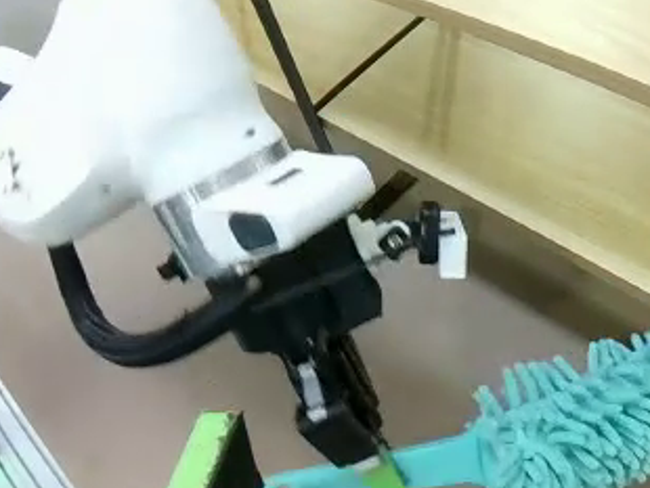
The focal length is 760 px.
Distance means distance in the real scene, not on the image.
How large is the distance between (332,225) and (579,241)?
7.99 inches

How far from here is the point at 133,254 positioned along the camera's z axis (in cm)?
87.0

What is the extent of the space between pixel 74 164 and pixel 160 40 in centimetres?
7.9

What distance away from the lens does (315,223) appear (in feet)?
1.245

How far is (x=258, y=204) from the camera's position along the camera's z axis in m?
0.375

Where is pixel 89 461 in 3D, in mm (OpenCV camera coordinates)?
(-241, 216, 719)

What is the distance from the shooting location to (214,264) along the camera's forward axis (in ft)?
1.323

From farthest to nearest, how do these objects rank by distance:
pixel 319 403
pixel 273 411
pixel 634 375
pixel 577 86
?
pixel 273 411 > pixel 577 86 > pixel 634 375 > pixel 319 403

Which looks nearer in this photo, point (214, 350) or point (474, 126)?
point (474, 126)

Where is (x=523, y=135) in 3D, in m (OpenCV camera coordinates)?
(0.156, -0.087, 0.582)

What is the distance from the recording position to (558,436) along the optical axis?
44.7 centimetres

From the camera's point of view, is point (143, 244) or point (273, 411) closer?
point (273, 411)

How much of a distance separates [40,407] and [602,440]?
23.37 inches

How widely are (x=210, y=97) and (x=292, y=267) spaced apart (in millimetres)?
100

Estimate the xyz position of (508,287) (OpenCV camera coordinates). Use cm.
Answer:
(16.9, 4.1, 68.9)

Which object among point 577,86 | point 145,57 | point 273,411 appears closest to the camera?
point 145,57

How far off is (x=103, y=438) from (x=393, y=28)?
1.630 feet

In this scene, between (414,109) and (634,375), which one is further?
(414,109)

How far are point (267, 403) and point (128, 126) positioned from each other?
0.381 metres

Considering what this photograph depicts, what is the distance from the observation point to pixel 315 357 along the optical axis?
0.423 m

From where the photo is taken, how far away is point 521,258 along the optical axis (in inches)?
27.68

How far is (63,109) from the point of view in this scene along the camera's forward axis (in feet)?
1.267

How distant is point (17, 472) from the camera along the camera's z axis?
91.2cm
